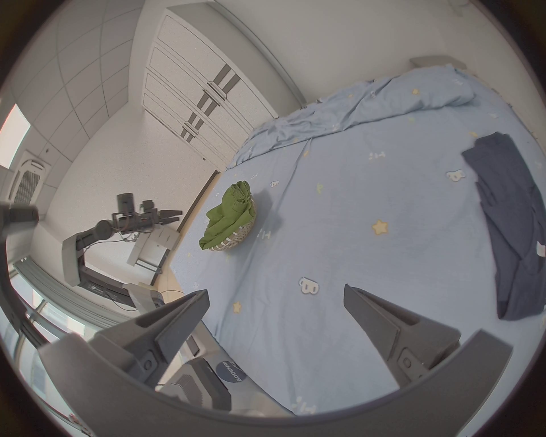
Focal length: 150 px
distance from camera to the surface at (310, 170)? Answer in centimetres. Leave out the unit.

51.9

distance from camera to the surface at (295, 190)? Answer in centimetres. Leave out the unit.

50.8

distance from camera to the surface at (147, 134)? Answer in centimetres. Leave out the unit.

237.5

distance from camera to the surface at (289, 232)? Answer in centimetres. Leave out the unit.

42.4

